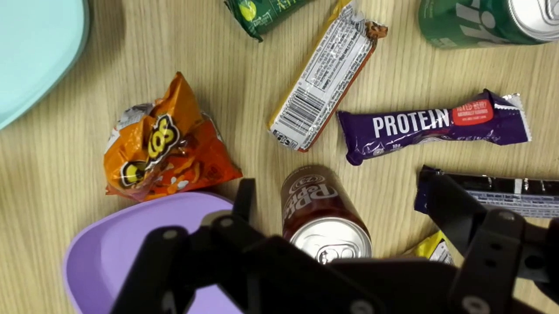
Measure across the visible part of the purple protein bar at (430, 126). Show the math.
Physical span ≈ 14.4 cm
Edges: (345, 138), (524, 113)
Apparent span = √((524 − 345)² + (138 − 113)²) = 181 px
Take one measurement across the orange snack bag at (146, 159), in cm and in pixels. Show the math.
Physical span ≈ 9.0 cm
Edges: (107, 182), (213, 122)
Apparent span = √((213 − 107)² + (182 − 122)²) = 122 px
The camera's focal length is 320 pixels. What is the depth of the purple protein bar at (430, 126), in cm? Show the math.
Distance = focal length × physical span / apparent span = 320 × 14.4 / 181 = 25.5 cm
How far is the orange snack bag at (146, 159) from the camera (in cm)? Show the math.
Distance = focal length × physical span / apparent span = 320 × 9.0 / 122 = 23.6 cm
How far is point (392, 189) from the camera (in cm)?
29.8
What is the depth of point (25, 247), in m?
0.31
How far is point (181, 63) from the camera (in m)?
0.27
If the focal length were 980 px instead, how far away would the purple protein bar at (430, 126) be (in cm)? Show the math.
Distance = focal length × physical span / apparent span = 980 × 14.4 / 181 = 78.0 cm
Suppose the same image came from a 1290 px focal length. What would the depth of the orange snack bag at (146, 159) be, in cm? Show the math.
Distance = focal length × physical span / apparent span = 1290 × 9.0 / 122 = 95.2 cm
